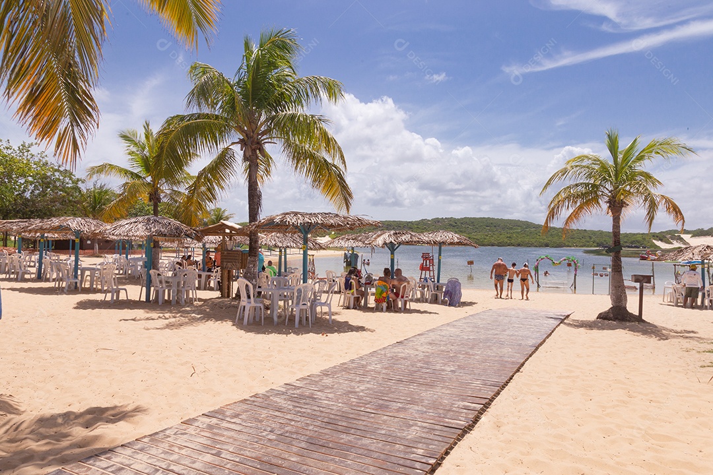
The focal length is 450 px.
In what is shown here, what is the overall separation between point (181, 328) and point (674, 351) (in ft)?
28.0

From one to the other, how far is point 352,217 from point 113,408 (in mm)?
6655

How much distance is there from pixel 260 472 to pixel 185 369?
2923mm

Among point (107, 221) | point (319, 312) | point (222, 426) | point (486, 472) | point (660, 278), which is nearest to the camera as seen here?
point (486, 472)

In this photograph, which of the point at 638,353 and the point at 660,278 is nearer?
the point at 638,353

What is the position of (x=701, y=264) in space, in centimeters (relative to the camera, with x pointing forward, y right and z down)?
(1641, 1261, 100)

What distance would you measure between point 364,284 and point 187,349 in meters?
6.22

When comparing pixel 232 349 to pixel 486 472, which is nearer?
pixel 486 472

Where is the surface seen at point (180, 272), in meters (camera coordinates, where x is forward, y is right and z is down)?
(11.28, -4.42, 0.89)

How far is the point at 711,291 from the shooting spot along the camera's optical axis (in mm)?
14141

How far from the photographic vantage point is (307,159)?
1078 cm

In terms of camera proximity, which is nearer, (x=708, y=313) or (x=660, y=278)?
(x=708, y=313)

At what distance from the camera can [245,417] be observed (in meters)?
3.88

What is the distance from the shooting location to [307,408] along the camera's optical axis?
13.5ft

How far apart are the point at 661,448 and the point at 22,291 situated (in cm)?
1511

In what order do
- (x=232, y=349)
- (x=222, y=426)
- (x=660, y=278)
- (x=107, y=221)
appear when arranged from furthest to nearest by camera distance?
(x=660, y=278) → (x=107, y=221) → (x=232, y=349) → (x=222, y=426)

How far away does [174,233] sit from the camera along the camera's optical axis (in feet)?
37.8

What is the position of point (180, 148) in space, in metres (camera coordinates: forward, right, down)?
(10.13, -3.97, -2.00)

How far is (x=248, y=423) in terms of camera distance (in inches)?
147

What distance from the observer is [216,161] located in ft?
37.9

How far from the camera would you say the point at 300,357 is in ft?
20.6

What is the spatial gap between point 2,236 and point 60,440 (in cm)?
3975

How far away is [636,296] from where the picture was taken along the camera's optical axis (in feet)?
62.3
